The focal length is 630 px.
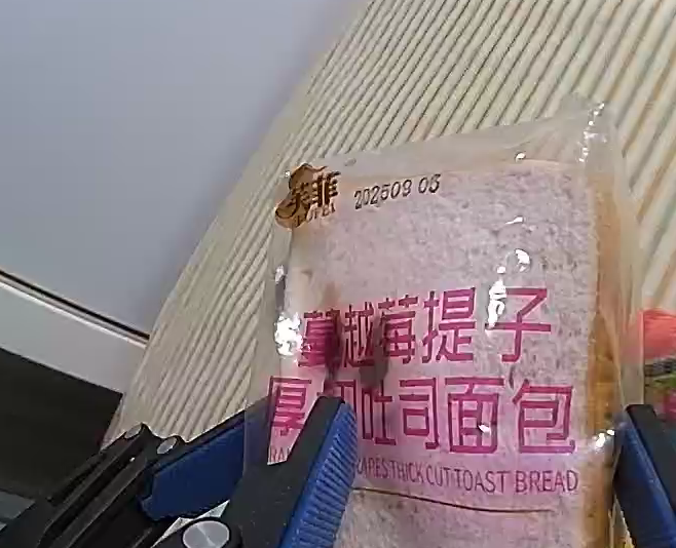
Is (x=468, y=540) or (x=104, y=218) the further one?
(x=104, y=218)

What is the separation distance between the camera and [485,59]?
27.9 cm

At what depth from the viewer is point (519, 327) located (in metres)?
0.11

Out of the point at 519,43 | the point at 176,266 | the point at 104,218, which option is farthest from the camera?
the point at 176,266

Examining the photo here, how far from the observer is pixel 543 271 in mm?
113

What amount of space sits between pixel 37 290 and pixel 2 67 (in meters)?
0.14

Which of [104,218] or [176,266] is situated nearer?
[104,218]

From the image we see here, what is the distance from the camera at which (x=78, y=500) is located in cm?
16.5

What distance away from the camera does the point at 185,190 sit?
407mm

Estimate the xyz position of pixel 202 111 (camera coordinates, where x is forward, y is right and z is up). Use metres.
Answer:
(0.392, -0.089, 0.102)

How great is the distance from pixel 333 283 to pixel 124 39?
28.1 cm

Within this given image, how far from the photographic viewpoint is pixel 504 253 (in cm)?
11.7

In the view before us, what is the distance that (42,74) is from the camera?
330 millimetres

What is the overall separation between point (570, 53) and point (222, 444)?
0.21 meters

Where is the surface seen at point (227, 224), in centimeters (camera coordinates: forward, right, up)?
(38.4, -6.8, 3.0)

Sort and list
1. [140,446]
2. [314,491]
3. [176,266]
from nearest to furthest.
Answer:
[314,491] → [140,446] → [176,266]

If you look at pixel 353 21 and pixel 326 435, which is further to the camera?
pixel 353 21

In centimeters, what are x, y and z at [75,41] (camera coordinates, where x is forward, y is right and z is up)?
(33.3, -16.0, 13.1)

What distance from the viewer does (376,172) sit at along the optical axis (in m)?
0.14

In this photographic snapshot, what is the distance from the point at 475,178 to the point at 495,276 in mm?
22

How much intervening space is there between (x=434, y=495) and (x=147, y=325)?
1.123ft

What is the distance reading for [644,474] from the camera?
0.09 metres

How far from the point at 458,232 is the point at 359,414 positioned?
1.70 inches
